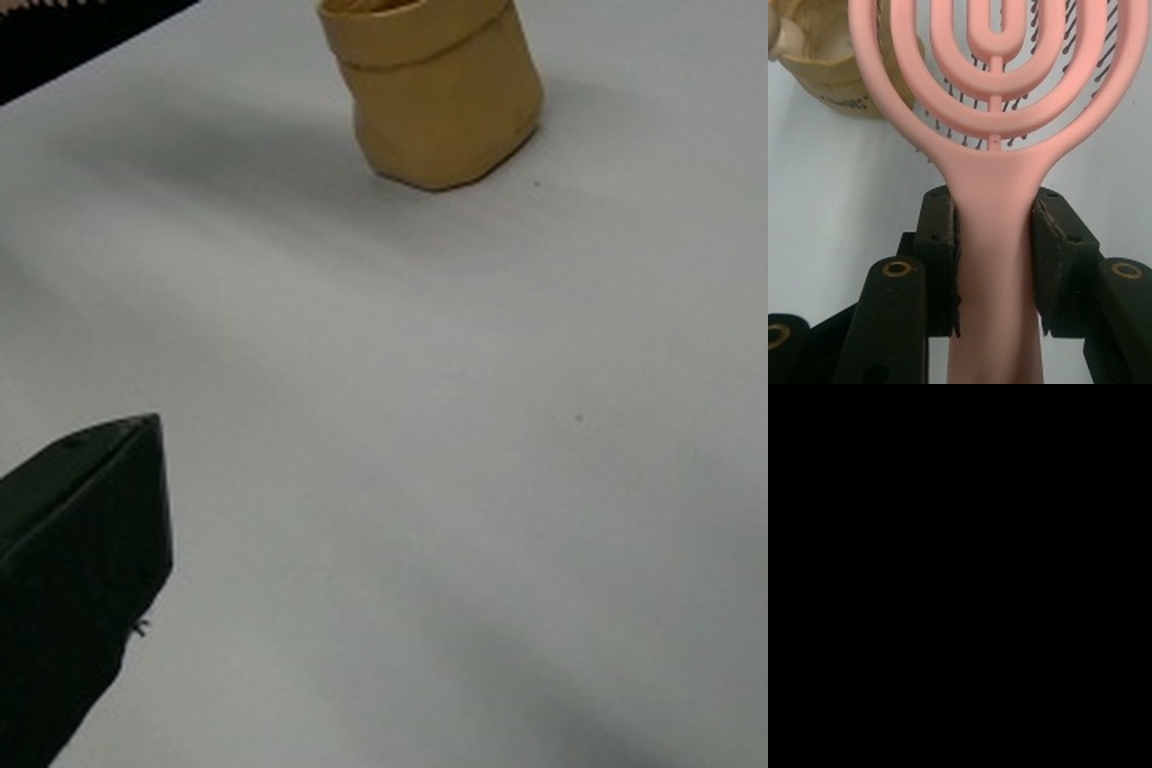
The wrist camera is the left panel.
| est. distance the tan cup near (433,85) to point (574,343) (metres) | 0.12 |
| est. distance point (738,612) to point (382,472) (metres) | 0.10 |
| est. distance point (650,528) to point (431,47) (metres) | 0.19 |
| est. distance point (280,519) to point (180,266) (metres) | 0.16 |
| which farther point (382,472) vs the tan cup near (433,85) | tan cup near (433,85) |
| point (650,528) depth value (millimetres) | 171 |
